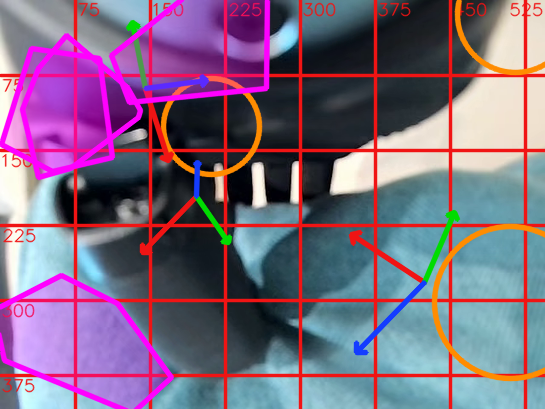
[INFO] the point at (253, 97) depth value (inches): 2.2
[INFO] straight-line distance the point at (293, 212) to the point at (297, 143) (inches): 1.5
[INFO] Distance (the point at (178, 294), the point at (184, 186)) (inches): 1.3
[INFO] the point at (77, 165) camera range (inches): 2.4
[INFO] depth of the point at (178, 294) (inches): 3.0
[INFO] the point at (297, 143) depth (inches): 2.8
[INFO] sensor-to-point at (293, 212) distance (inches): 4.0
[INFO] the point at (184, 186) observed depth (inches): 2.6
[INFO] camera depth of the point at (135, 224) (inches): 2.4
